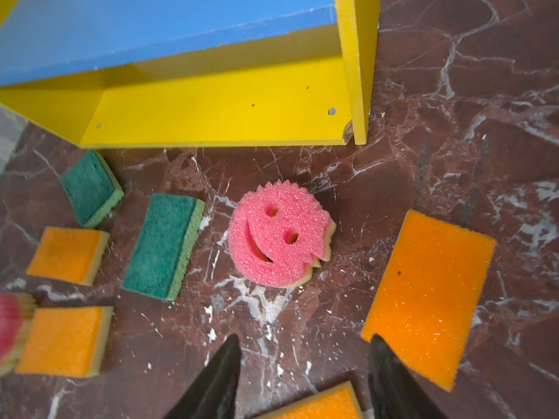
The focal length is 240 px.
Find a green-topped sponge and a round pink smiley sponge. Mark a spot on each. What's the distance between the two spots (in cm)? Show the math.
Green-topped sponge: at (156, 270), depth ~ 27.7 cm
Round pink smiley sponge: at (280, 229), depth ~ 23.1 cm
Offset across the image ~ 15.6 cm
Depth offset = 27.7 - 23.1 = 4.6 cm
Distance = sqrt(offset across the image**2 + depth offset**2) = sqrt(15.6**2 + 4.6**2) = 16.3 cm
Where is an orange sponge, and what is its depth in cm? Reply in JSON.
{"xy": [423, 307], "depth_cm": 19.2}
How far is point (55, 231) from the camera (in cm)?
35.8
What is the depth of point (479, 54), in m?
0.265
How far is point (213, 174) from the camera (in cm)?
32.9
